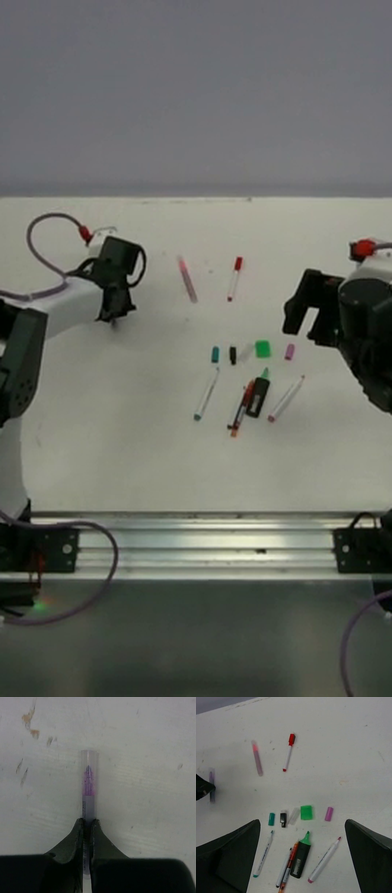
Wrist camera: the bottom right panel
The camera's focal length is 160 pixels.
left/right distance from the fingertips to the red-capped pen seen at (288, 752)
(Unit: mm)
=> 38 to the left
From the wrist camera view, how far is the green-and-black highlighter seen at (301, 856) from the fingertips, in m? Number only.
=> 0.216
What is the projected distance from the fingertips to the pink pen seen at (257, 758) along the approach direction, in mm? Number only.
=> 289
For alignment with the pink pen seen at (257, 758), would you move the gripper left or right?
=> left
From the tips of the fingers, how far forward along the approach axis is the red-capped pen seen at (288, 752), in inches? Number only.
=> 11.0
